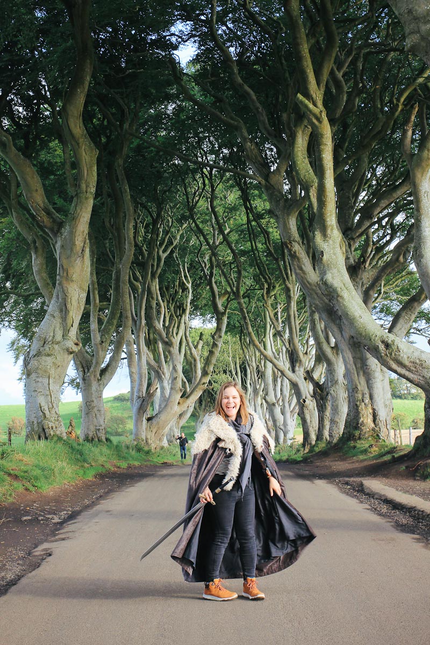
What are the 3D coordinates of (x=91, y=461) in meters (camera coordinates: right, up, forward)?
(-2.91, -3.26, 14.77)

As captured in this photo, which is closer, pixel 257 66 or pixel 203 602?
pixel 203 602

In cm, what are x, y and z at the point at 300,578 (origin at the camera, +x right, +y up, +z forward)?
(71, -213, 522)

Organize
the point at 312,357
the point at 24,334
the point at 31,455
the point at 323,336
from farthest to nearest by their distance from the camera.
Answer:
1. the point at 312,357
2. the point at 24,334
3. the point at 323,336
4. the point at 31,455

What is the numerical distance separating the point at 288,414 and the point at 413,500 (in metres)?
24.4

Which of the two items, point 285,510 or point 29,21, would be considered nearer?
point 285,510

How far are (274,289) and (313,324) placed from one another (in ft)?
26.3

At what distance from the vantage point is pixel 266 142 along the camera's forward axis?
17781 millimetres

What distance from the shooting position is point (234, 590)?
502 cm

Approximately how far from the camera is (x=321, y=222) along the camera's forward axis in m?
11.4

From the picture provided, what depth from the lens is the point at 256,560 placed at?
4883 mm

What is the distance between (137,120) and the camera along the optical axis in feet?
55.2

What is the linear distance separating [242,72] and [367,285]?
21.7 feet

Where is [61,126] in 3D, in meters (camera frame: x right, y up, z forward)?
(-3.73, 4.76, 15.27)

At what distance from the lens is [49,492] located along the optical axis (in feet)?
33.4

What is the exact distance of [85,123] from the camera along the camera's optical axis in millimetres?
17391

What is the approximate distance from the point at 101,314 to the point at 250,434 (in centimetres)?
2013

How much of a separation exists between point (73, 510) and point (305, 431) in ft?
47.4

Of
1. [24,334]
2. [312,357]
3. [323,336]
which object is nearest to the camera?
[323,336]

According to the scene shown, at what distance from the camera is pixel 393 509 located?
27.3 ft

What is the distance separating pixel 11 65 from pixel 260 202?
12261mm

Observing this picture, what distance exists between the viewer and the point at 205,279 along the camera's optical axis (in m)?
26.4

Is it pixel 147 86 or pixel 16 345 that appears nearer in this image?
pixel 147 86
